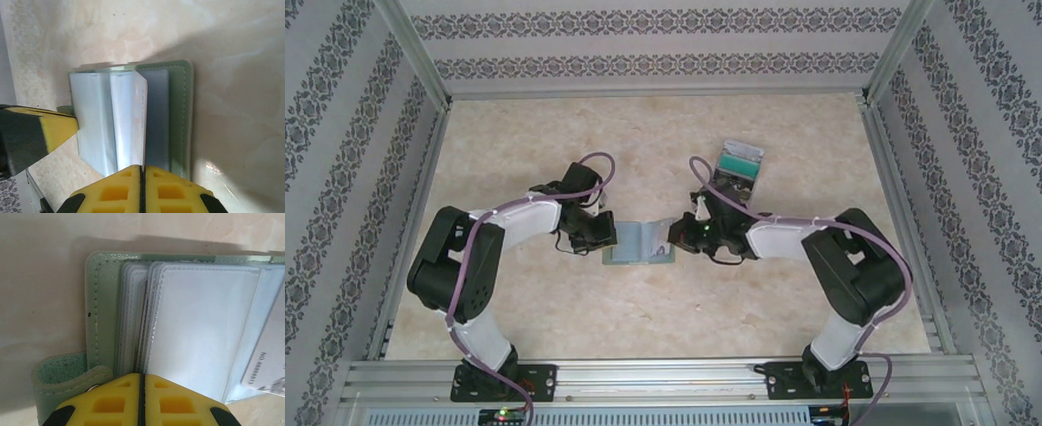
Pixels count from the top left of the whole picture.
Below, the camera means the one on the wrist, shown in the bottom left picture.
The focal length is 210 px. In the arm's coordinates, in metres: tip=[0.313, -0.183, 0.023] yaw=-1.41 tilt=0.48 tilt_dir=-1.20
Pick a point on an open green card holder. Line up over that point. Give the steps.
Open green card holder: at (99, 312)
Spot straight below the gripper: (132, 371)
Gap right in the image ≈ -0.015 m
Gap up in the image ≈ 0.036 m
Image right, in the arm's axes = (cos(yaw), sin(yaw)) = (cos(-1.41), sin(-1.41)) = (0.160, -0.987)
Image up, in the arm's axes = (-sin(yaw), cos(yaw)) = (0.987, 0.160)
Move = gap right × image right + gap up × image up = -0.015 × (0.160, -0.987) + 0.036 × (0.987, 0.160) = (0.033, 0.021) m
Goal = tip + move = (0.313, -0.183) + (0.033, 0.021) = (0.346, -0.162) m
Distance to move = √(0.033² + 0.021²) = 0.039 m
Already lined up (within 0.02 m)? 0.039 ≥ 0.02, so no
